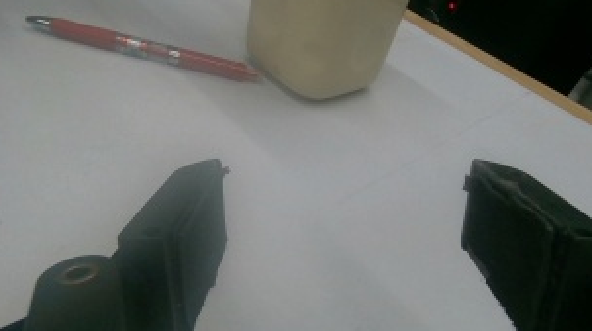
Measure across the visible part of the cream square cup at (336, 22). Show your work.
Actual span ≈ 9.9 cm
Endpoints: (247, 22), (398, 22)
Span in pixels = 398 - 247 = 151 px
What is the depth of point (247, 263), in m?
0.18
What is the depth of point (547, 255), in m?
0.07
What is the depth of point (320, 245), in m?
0.19
